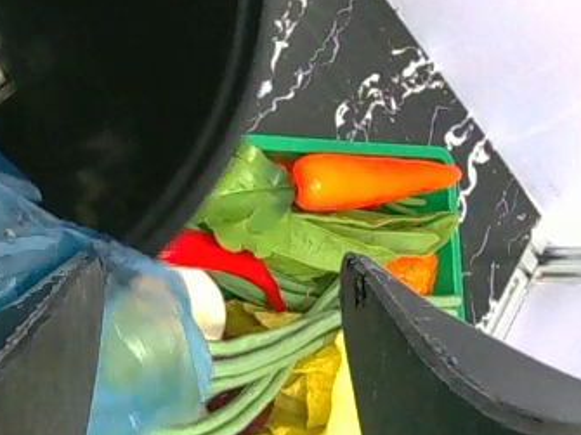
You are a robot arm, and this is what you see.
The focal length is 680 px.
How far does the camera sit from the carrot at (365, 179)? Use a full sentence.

The distance between the lens and the carrot at (365, 179) is 0.547 m.

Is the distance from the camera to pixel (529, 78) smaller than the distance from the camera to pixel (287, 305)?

no

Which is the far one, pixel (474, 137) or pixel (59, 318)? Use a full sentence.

Of pixel (474, 137) and pixel (59, 318), the camera is farther from pixel (474, 137).

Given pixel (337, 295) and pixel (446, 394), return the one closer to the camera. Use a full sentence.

Checking pixel (337, 295) against pixel (446, 394), the one with less depth is pixel (446, 394).

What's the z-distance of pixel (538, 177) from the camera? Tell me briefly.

Judging by eye, pixel (538, 177) is 0.771 m from the camera.

